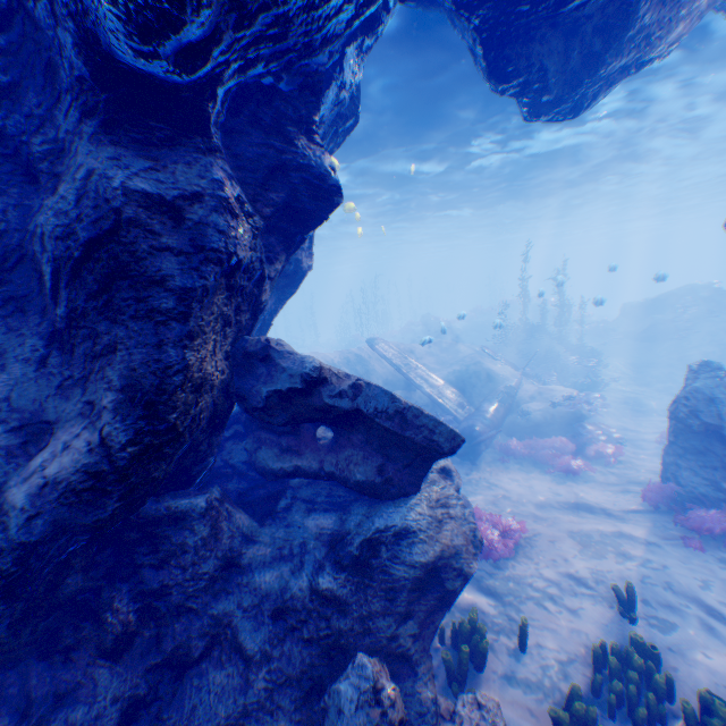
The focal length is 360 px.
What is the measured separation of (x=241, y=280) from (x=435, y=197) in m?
26.0

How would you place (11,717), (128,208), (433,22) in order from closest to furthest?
(128,208) < (11,717) < (433,22)

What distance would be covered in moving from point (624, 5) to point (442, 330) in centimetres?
1084

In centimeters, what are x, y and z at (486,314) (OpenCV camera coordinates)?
(1358, -532, 4006)

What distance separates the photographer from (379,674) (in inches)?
154

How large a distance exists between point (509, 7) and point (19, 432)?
8.38 meters

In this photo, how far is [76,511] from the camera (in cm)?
329

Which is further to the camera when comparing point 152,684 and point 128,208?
point 152,684

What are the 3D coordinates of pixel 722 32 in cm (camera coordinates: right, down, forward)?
(1068, -984, 1080)

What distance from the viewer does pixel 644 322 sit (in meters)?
26.7

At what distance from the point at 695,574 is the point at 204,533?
9.31m

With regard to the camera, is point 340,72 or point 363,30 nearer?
point 363,30

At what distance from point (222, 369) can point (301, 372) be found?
96cm

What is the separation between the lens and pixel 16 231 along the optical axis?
12.9 ft

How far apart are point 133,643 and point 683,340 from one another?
31.6 metres

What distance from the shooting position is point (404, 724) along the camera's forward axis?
378cm

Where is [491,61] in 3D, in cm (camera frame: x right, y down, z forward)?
(220, -514, 620)

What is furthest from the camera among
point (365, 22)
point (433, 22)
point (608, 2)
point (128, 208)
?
point (433, 22)

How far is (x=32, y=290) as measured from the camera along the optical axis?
4.11 m

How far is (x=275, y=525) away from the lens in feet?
17.0

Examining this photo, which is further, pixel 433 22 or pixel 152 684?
pixel 433 22

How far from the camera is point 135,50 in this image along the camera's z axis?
9.43 feet

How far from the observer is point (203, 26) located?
2760mm
